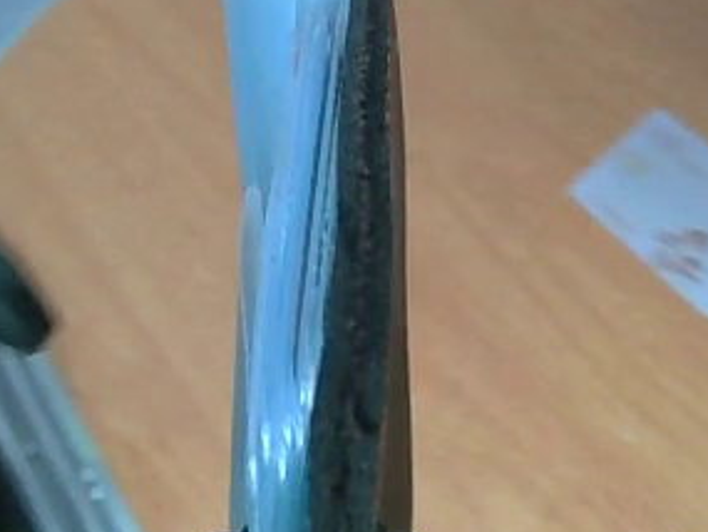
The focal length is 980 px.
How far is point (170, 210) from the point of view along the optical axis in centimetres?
52.9

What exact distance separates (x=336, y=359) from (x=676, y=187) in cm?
36.6

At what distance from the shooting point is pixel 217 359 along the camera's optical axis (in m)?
0.483

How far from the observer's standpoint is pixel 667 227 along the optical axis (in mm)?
413

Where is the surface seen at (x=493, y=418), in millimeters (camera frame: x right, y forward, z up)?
(58, 416, -64)

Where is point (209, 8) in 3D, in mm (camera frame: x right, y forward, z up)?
(-85, 570, 152)

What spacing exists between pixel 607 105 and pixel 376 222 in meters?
0.383

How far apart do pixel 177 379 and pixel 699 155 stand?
0.266m

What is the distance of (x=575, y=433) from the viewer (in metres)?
0.400

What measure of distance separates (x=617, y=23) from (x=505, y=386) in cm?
17.7

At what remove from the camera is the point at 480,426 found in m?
0.417

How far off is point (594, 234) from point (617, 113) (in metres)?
0.058

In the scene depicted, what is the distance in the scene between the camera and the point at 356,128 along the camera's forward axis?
8.6 cm

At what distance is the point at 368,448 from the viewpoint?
8.0 centimetres

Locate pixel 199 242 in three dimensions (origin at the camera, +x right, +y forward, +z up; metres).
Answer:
(-0.082, 0.513, 0.013)

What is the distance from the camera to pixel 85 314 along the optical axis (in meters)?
0.529

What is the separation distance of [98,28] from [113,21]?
0.011m

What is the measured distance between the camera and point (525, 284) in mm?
431
